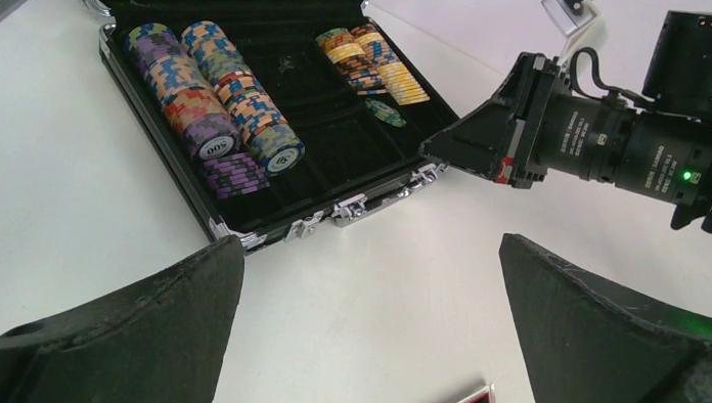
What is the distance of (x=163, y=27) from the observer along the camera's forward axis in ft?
1.128

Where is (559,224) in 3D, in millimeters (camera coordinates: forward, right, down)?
(516, 244, 28)

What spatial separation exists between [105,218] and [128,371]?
0.803 ft

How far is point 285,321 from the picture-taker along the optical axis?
0.308 meters

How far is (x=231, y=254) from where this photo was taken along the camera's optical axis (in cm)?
13.8

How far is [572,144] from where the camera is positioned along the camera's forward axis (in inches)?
11.77

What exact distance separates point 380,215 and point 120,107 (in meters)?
0.228

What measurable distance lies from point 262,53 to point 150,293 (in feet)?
1.252

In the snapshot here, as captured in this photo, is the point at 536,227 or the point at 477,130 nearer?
the point at 477,130

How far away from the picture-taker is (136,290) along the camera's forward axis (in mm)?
97

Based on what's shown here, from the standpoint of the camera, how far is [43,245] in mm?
270

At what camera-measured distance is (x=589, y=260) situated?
0.502 meters

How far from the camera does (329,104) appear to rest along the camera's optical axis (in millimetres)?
437

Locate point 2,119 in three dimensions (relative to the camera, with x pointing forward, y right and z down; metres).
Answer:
(0.301, -0.235, -0.055)

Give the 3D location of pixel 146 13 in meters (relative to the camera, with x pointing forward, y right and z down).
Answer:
(0.355, -0.167, -0.151)

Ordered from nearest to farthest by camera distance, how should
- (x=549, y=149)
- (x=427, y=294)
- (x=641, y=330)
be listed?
(x=641, y=330) → (x=549, y=149) → (x=427, y=294)

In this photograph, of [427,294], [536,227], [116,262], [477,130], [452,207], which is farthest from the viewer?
[536,227]

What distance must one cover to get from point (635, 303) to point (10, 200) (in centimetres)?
32.8

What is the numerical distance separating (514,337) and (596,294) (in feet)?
1.082

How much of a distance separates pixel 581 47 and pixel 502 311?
0.234 m

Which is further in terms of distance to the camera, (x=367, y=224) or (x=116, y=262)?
(x=367, y=224)

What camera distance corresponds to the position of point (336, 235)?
1.205 feet

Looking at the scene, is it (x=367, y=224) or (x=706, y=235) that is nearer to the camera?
(x=367, y=224)
